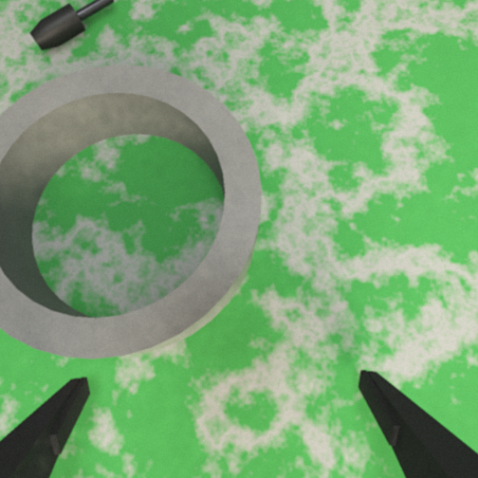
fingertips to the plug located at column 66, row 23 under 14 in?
yes

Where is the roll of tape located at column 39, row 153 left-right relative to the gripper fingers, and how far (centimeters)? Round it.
7 to the left

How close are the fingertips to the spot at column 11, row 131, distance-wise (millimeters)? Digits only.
109

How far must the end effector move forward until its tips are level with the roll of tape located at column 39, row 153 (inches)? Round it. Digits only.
2

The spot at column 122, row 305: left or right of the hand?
left

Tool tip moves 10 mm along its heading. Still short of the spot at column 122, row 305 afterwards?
yes

